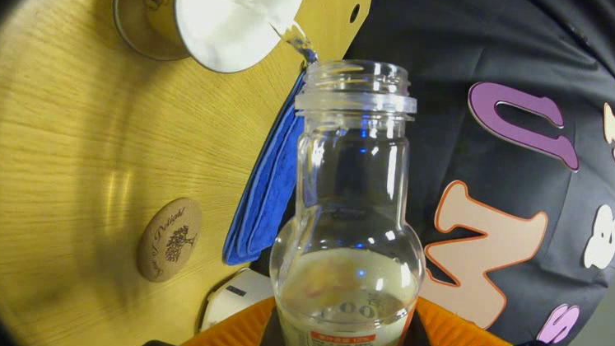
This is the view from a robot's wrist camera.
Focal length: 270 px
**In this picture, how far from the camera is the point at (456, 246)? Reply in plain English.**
486 mm.

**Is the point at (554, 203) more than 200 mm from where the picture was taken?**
Yes

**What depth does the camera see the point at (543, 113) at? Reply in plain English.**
Looks like 443 mm.

